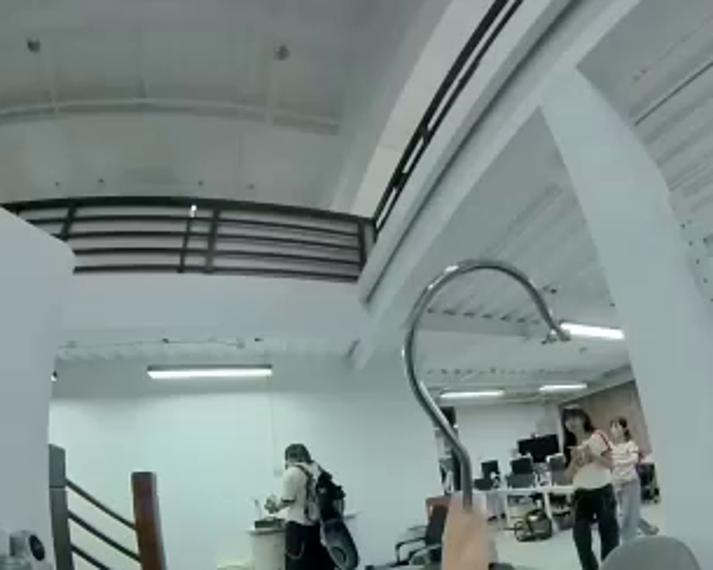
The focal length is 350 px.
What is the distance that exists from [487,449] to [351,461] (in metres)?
2.869

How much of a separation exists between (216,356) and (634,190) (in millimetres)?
4098

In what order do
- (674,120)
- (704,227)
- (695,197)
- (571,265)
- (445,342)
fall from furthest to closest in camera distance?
(445,342), (571,265), (695,197), (674,120), (704,227)

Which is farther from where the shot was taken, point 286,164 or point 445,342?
point 286,164

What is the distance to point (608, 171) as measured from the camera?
93.9 cm

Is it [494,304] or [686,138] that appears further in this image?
[494,304]

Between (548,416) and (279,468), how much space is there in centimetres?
465.9

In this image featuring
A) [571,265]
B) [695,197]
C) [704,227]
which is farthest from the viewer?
[571,265]

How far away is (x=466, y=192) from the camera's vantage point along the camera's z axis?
5.935 feet

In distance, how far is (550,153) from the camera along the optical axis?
1.530 meters

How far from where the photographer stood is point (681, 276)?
664 mm

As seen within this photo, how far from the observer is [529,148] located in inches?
59.99

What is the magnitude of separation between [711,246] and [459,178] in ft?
4.295

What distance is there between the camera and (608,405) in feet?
15.835

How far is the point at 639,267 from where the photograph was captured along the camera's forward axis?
0.782 m

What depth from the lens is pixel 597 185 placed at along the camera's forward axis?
0.979m

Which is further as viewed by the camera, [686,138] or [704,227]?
[686,138]

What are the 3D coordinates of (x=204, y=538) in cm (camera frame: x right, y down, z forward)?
(-172.8, 237.2, 306.1)

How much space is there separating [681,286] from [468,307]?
2.849 meters

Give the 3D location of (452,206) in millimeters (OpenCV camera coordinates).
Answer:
(497, -440, 1942)

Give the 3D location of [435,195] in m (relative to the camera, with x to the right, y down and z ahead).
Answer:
(0.449, -0.548, 2.154)

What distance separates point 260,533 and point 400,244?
9.157 ft

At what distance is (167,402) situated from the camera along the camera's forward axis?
377.1 cm
